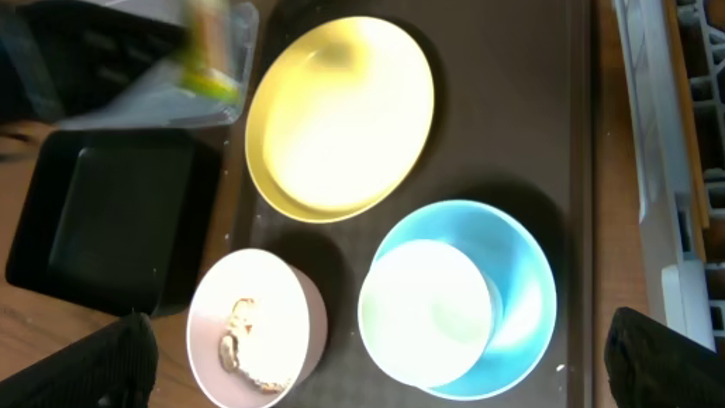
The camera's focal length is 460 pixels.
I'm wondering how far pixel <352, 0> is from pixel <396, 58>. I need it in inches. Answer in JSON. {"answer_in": 3.6}
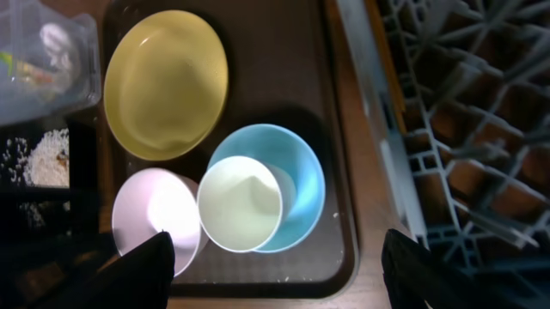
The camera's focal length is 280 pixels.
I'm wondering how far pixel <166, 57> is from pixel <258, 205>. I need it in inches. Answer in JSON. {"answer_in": 8.9}
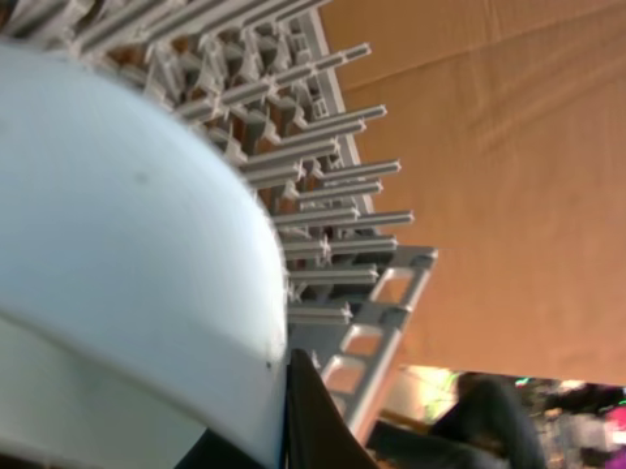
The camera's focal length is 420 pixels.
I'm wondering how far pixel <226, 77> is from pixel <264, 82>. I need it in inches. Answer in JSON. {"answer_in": 1.4}
